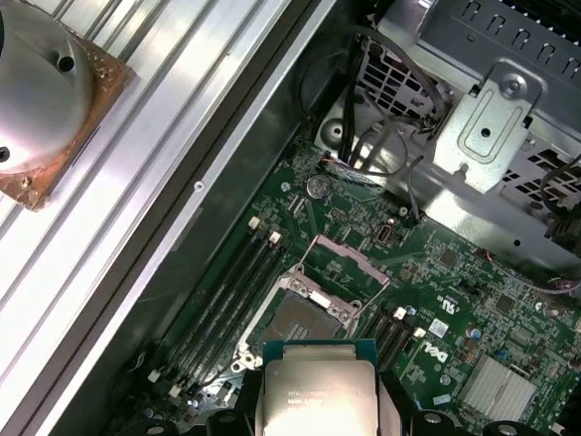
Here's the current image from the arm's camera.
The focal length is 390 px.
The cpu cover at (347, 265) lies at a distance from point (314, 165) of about 0.089 m.
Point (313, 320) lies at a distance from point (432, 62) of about 0.210 m.
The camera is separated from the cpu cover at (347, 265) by 0.325 m.
